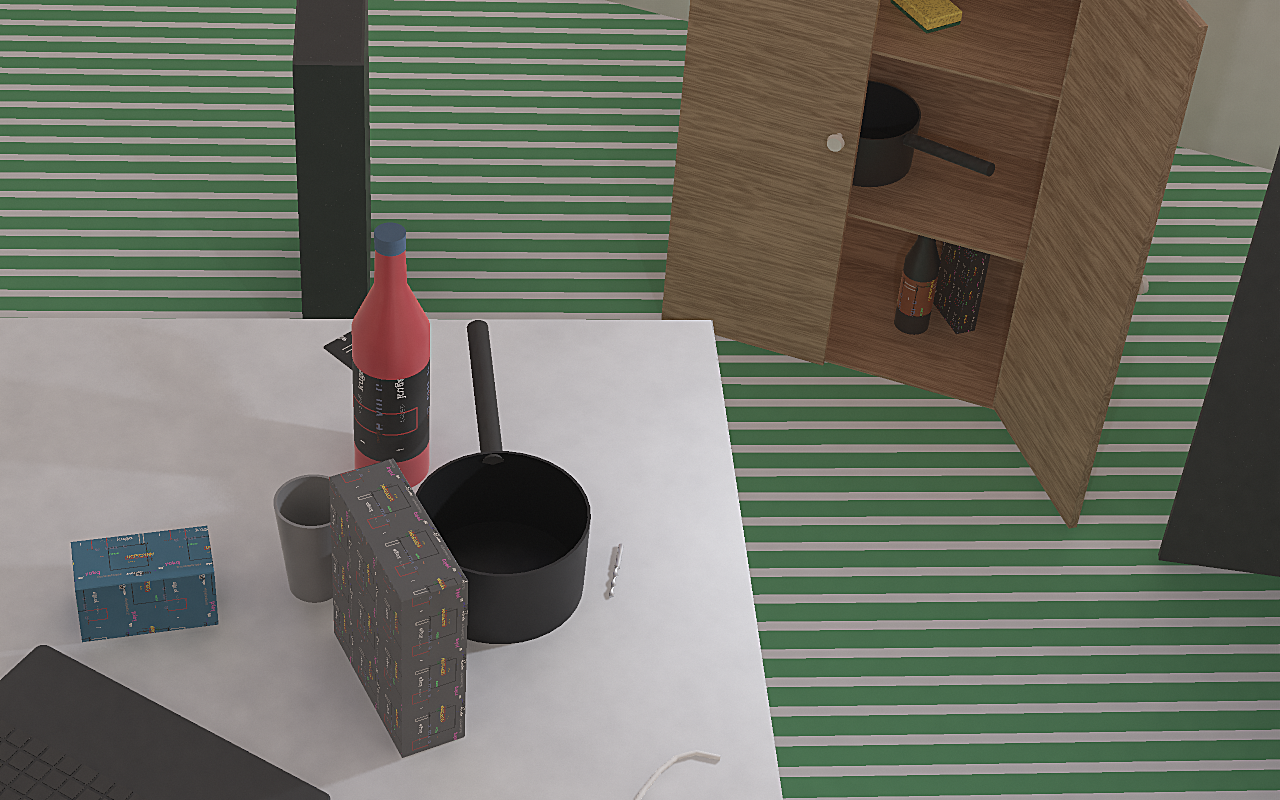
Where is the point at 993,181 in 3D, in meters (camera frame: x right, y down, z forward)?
(0.579, -0.358, 3.866)

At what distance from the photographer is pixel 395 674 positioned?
2.072m

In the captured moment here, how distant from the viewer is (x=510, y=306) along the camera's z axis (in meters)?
4.040

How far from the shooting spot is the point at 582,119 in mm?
4469

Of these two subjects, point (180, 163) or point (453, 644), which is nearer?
point (453, 644)

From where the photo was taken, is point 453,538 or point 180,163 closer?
point 453,538

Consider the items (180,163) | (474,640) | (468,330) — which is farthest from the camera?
(180,163)

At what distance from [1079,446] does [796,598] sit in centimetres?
50.0

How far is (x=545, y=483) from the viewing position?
2310 millimetres

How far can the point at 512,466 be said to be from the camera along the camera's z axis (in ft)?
7.576

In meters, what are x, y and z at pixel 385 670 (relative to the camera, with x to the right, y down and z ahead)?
(-0.226, 0.241, 2.099)

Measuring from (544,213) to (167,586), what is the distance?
7.008ft

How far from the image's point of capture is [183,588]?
219.1 cm

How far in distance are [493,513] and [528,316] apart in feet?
5.558

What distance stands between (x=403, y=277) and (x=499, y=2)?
261.0 centimetres

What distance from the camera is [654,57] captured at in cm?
464.3

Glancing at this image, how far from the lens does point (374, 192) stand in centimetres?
425.7
